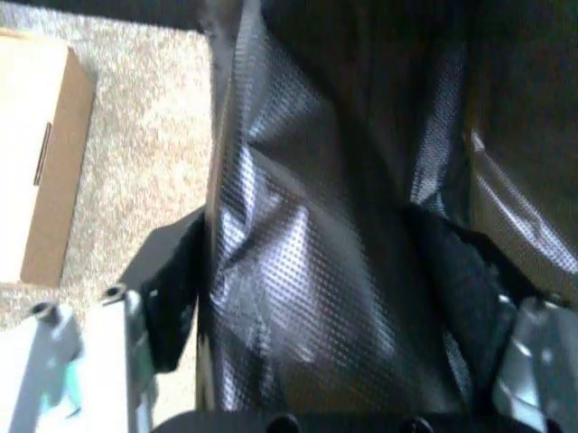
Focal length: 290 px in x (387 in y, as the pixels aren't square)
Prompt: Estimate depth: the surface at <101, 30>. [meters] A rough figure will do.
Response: 0.37 meters.

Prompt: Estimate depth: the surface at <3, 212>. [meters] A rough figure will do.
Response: 0.25 meters.

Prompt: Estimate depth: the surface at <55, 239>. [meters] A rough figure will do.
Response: 0.29 meters.

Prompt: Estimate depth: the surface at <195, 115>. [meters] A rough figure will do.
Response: 0.37 meters.

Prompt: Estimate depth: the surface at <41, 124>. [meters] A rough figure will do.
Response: 0.28 meters.

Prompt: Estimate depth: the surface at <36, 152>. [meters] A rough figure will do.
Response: 0.27 meters.

